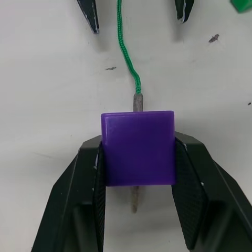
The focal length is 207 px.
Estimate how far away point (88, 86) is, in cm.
11.3
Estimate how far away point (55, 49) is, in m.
0.118
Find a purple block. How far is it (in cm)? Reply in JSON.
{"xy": [139, 148], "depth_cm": 7.9}
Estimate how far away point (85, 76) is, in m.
0.115
